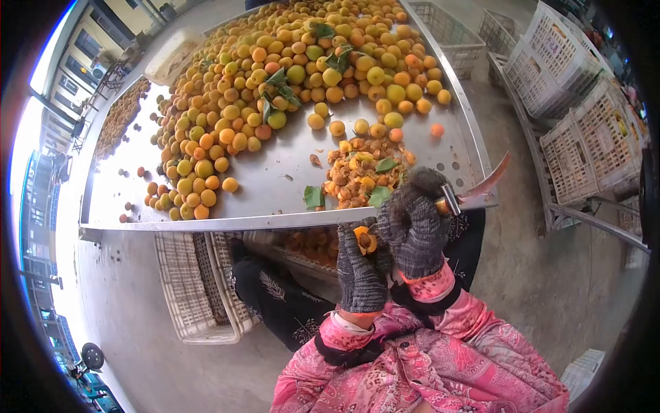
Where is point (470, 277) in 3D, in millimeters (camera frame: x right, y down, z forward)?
(312, 187, 387)

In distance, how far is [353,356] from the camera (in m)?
0.266

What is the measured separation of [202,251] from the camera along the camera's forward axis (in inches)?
33.49

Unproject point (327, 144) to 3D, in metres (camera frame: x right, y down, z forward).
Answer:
(-0.018, -0.125, 0.502)

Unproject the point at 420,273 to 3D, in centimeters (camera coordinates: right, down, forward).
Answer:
(10.5, 9.3, 22.9)

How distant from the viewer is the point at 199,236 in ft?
2.814

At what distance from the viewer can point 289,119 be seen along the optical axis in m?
0.519

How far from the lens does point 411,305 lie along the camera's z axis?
279mm

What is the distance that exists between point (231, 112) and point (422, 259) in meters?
0.510

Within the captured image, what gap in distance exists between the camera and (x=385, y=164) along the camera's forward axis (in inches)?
15.89

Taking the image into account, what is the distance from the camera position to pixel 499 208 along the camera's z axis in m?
0.717

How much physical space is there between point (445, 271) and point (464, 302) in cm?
7.5

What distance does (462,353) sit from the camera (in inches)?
7.18

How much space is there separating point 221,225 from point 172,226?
0.571ft

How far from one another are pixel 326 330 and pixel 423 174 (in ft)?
0.803

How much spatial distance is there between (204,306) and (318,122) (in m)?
0.916

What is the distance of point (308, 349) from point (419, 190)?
280 millimetres

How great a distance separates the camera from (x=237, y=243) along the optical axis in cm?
56.1
